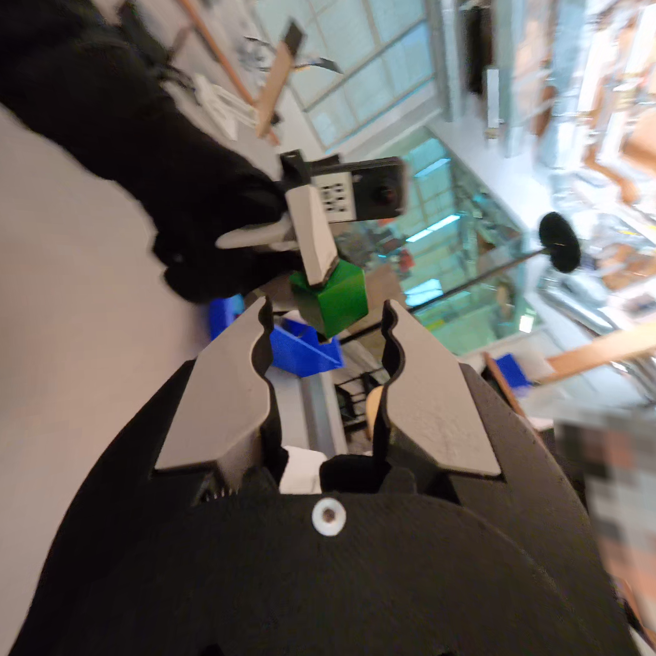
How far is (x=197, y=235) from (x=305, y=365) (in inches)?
16.09

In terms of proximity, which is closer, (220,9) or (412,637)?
(412,637)

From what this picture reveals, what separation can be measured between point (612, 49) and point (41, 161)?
11.458 feet

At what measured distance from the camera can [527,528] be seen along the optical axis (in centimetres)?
5.2

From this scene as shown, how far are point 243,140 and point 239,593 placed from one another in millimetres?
1360

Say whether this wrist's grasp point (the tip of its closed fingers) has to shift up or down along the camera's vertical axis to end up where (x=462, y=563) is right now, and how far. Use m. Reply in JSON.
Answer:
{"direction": "down", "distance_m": 0.053}

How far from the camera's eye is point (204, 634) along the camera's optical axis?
38 mm

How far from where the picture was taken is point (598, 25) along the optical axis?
1866 mm

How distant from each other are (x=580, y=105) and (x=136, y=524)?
3.505 m

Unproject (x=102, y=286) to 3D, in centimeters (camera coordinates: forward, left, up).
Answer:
(30.5, 25.0, 4.6)

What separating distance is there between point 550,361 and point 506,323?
2361mm

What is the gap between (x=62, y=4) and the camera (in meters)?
0.150

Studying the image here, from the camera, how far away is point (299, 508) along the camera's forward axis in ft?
0.166

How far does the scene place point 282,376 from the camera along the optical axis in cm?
56.2

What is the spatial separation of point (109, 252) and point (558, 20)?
345.4cm

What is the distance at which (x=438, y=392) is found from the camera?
0.263 ft

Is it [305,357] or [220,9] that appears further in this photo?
[220,9]

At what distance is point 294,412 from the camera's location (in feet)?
1.777

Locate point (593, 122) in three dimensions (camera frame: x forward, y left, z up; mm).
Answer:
(2584, -2491, 1929)

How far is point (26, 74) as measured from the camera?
147 mm

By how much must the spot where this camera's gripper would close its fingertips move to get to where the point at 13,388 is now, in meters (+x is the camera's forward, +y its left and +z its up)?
(0.056, 0.238, -0.060)

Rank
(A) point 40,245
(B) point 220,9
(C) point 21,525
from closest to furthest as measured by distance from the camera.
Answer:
1. (C) point 21,525
2. (A) point 40,245
3. (B) point 220,9

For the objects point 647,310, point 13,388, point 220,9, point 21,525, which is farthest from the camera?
point 647,310

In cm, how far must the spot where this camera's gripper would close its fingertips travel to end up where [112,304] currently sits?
28.6

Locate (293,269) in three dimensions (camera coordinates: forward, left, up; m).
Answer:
(0.190, 0.024, 0.041)

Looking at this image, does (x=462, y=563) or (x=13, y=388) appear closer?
(x=462, y=563)

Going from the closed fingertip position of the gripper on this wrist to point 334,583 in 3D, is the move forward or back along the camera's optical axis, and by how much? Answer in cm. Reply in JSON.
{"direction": "back", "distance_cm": 11.0}
